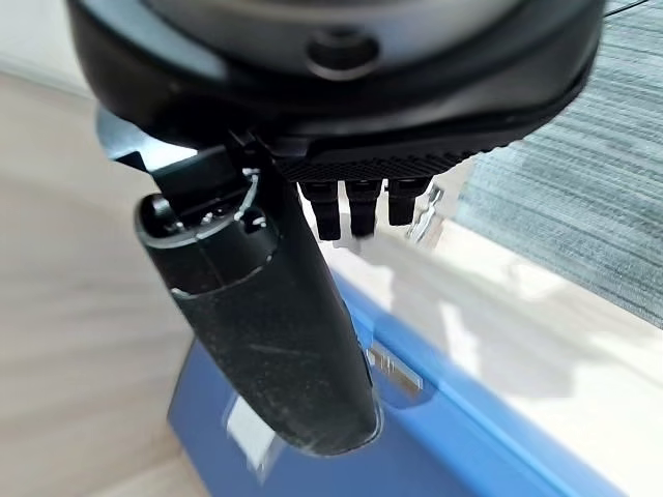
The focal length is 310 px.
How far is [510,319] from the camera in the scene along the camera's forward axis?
0.626 ft

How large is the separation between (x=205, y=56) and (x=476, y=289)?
0.632 feet

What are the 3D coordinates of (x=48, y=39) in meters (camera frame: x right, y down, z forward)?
(-0.110, -0.087, 0.125)

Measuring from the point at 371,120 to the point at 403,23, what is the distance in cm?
1.4

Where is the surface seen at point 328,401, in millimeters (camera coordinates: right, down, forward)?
(1, 36, 81)

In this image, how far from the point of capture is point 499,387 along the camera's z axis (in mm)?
175

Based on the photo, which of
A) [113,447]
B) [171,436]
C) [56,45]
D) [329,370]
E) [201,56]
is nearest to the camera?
[201,56]

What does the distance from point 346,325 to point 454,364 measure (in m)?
0.13

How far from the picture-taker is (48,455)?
223 millimetres

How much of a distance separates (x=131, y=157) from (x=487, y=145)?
0.217 ft

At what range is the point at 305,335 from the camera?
2.79 inches

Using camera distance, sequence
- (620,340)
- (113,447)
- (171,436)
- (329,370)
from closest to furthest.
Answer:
(329,370)
(620,340)
(113,447)
(171,436)

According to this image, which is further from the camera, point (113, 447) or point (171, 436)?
point (171, 436)

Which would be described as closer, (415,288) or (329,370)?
(329,370)

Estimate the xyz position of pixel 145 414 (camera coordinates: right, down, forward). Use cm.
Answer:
(-15.5, 13.3, 27.4)

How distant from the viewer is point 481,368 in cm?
18.2

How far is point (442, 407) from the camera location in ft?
0.59

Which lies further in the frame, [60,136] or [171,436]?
[171,436]

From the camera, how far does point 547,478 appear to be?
0.498ft

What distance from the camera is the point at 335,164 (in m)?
0.06

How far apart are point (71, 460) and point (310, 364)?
0.28 meters

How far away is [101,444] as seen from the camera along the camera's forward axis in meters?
0.26

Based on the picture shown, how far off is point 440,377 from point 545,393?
5.3cm
